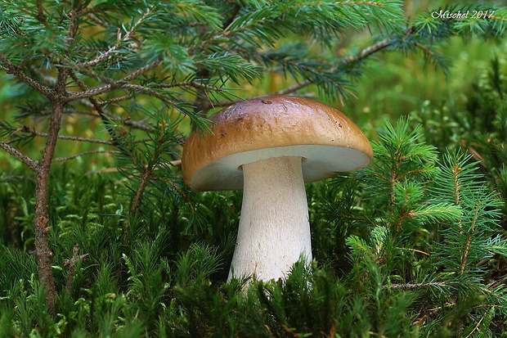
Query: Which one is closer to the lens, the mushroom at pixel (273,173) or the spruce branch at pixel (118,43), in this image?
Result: The spruce branch sits closer.
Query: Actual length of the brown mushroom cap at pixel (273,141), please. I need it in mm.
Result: I'd put the brown mushroom cap at pixel (273,141) at 113 millimeters.
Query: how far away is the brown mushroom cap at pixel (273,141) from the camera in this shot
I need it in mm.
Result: It's about 410 millimeters away.
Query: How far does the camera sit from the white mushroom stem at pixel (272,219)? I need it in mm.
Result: It's about 463 millimeters away.
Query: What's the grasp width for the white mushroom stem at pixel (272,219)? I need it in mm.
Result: Roughly 46 millimeters.
